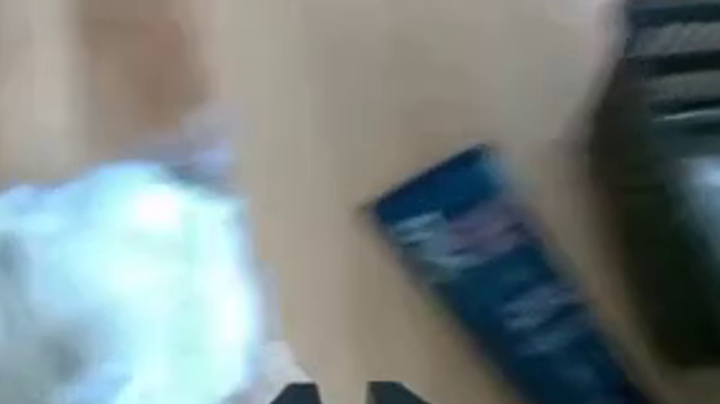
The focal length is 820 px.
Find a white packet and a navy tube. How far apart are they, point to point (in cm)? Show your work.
White packet: at (114, 332), depth ≈ 20.3 cm
Navy tube: at (514, 332), depth ≈ 23.6 cm
Offset in the image plane ≈ 10.8 cm
Depth offset = 23.6 − 20.3 = 3.3 cm
Distance = √(offset in the image plane² + depth offset²) = √(10.8² + 3.3²) = 11.3 cm
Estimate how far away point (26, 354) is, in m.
0.204
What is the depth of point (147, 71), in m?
0.255
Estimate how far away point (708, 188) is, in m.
0.229
